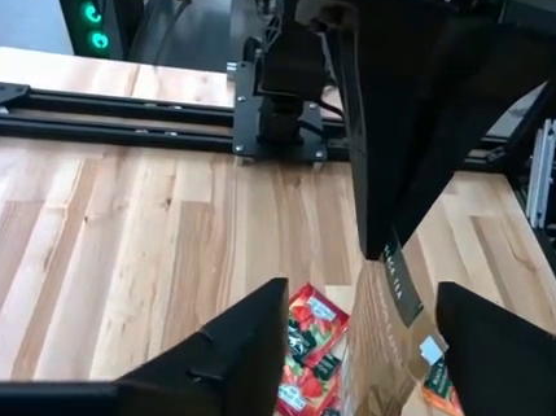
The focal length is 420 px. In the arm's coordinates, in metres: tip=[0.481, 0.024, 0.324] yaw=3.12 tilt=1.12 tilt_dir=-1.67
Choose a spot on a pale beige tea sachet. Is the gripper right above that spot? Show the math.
Pale beige tea sachet: pixel (385, 362)
Spot straight below the gripper: (362, 326)
Gap right in the picture ~ 0.004 m
Gap up in the picture ~ -0.013 m
Picture right, in the arm's axes = (cos(yaw), sin(yaw)) = (cos(3.12), sin(3.12)) = (-1.000, 0.022)
Picture up, in the arm's axes = (-sin(yaw), cos(yaw)) = (-0.022, -1.000)
Move = gap right * picture right + gap up * picture up = 0.004 * (-1.000, 0.022) + (-0.013) * (-0.022, -1.000) = (-0.004, 0.013) m
New position = tip + move = (0.481, 0.024) + (-0.004, 0.013) = (0.477, 0.037) m
Length of the move = sqrt((-0.004)**2 + 0.013**2) = 0.014 m
Lined up (within 0.02 m)? 0.014 < 0.02, so yes
